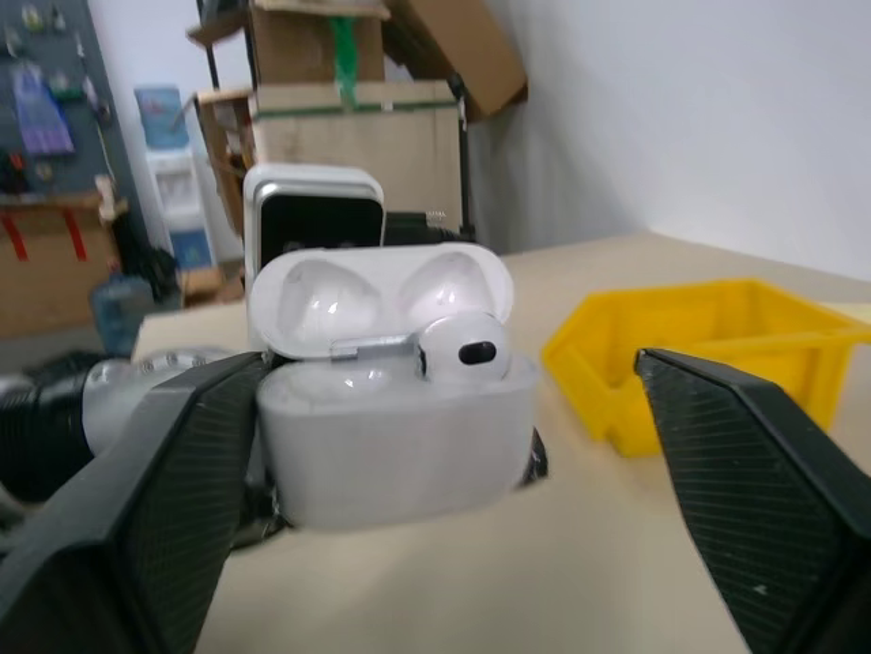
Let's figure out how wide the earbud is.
That'd be about 1.6 cm.
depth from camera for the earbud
I'd estimate 9.6 cm.
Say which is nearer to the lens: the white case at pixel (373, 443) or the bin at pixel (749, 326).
The white case sits closer.
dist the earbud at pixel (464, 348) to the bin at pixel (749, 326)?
Straight line: 43.3 cm.
